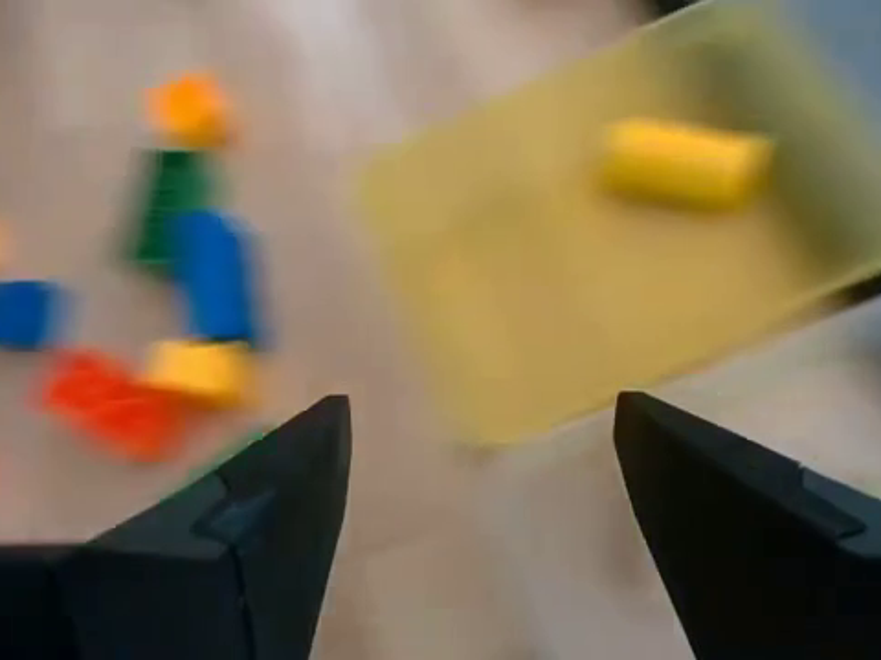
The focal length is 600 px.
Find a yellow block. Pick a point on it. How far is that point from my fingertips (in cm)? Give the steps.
Where the fingertips would meet: pixel (481, 432), depth: about 10.9 cm
Yellow block: pixel (683, 164), depth: about 26.3 cm
Ahead = object depth - fingertip depth = 26.3 - 10.9 = 15.4 cm
Right of the fingertips: about 10.4 cm
Down from the fingertips: about -9.2 cm
Straight-line distance = sqrt(ahead^2 + right^2 + down^2) = sqrt(15.4^2 + 10.4^2 + (-9.2)^2) = 20.7 cm
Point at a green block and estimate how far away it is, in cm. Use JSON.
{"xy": [177, 193], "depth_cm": 30.2}
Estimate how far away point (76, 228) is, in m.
0.33
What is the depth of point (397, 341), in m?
0.28
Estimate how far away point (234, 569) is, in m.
0.06
